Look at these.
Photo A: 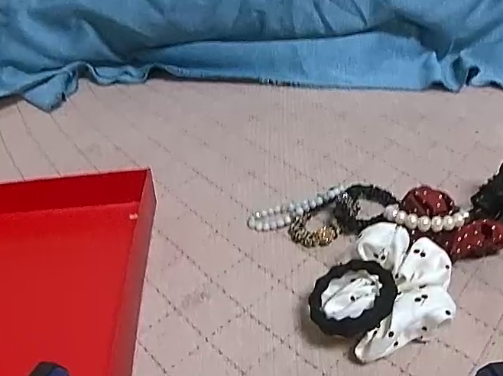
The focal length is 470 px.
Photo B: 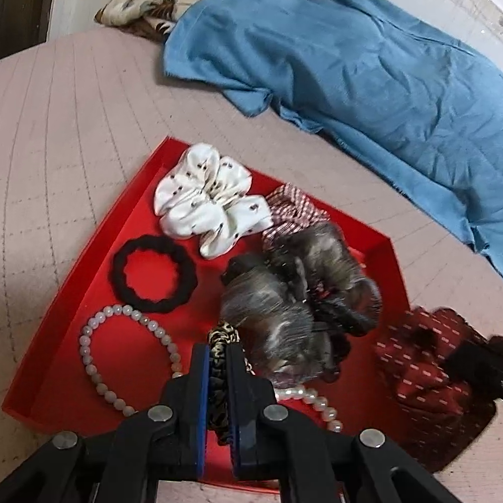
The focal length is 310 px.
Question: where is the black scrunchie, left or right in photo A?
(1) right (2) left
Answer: (1)

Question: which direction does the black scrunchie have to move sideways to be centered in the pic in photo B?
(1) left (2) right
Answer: (2)

